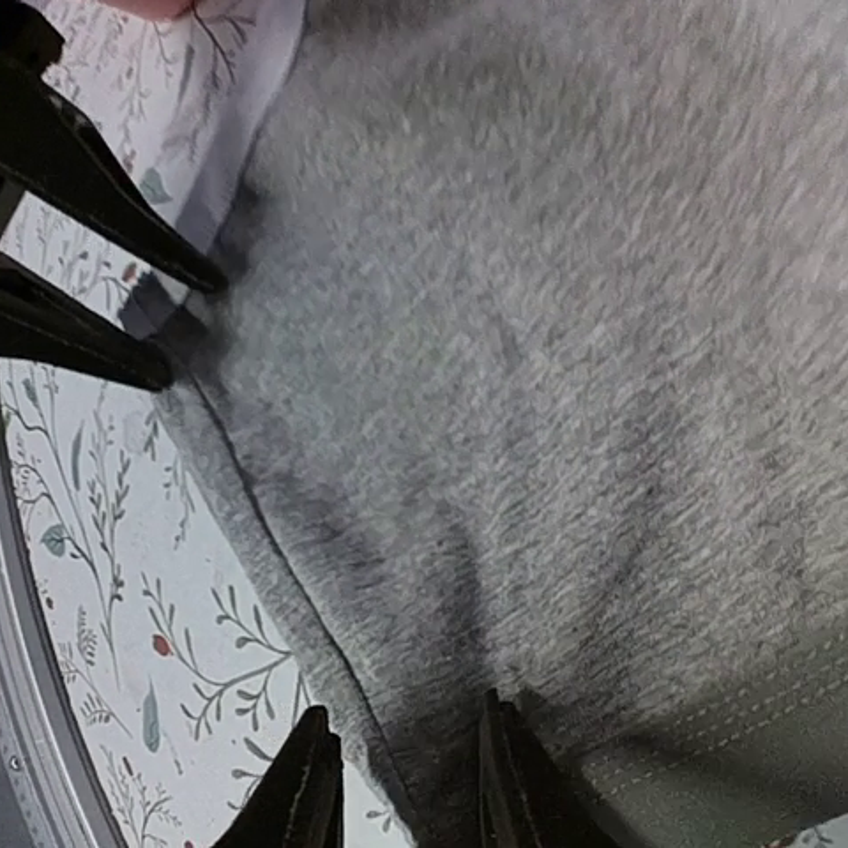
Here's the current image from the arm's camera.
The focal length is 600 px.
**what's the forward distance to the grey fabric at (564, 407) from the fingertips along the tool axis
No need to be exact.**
25 mm

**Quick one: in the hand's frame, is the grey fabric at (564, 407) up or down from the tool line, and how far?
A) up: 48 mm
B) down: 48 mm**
A

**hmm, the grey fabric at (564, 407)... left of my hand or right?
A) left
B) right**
B

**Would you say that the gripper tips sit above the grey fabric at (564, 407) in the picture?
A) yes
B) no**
B

